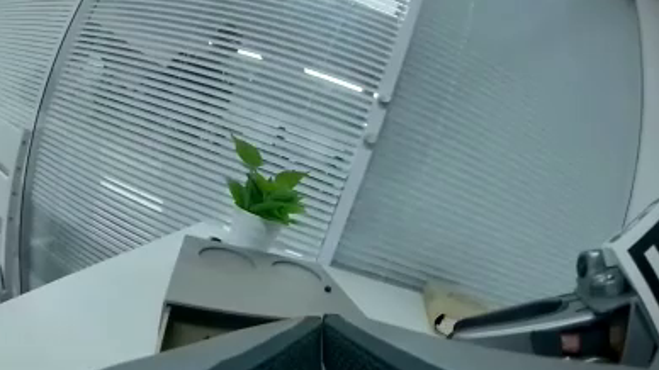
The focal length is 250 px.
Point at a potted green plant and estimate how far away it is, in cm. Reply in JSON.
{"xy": [265, 202], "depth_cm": 46.1}
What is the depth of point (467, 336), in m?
0.157
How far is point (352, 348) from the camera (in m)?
0.085
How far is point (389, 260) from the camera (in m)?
0.650
